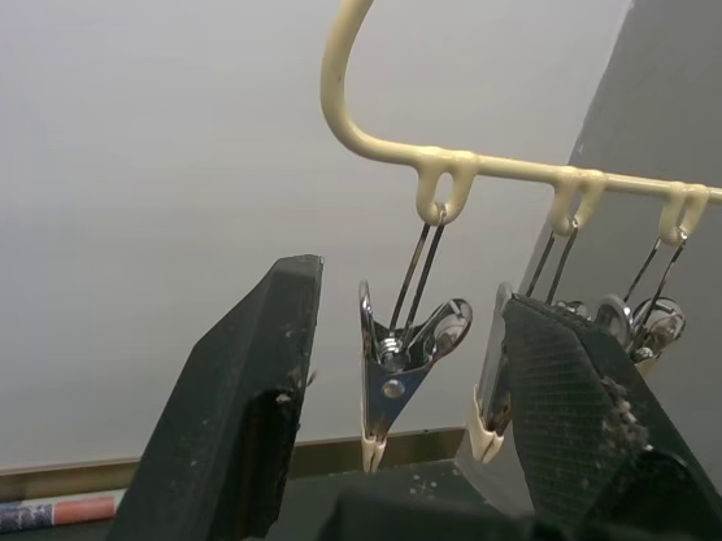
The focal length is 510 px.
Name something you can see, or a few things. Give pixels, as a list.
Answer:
- endmost clip (405, 369)

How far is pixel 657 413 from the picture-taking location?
0.07 meters

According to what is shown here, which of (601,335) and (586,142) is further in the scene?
(586,142)

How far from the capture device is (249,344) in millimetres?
71

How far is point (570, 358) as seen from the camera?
0.251ft

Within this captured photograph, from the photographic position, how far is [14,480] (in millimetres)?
842

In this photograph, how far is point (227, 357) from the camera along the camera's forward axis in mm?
70

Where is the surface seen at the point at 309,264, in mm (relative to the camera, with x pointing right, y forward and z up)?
(-9, 94, 1)

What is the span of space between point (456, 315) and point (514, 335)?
0.04 m

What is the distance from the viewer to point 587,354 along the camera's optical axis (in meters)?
0.07

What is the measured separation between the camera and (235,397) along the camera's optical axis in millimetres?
63

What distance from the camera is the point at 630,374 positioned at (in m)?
0.07

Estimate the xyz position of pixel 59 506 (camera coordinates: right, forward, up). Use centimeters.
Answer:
(-49.2, 85.6, -38.6)

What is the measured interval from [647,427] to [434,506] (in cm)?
3.4

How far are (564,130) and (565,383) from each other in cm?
92.5

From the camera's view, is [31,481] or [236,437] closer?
[236,437]
